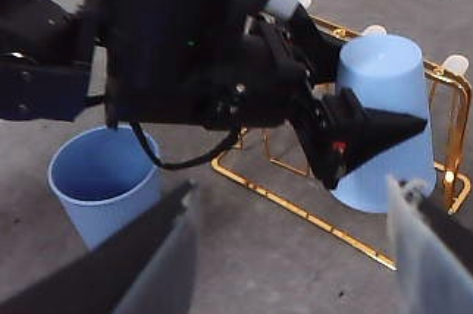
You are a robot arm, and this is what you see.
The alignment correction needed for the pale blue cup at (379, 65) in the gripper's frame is 47 mm right and 75 mm down.
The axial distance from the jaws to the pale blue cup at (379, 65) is 271 mm.
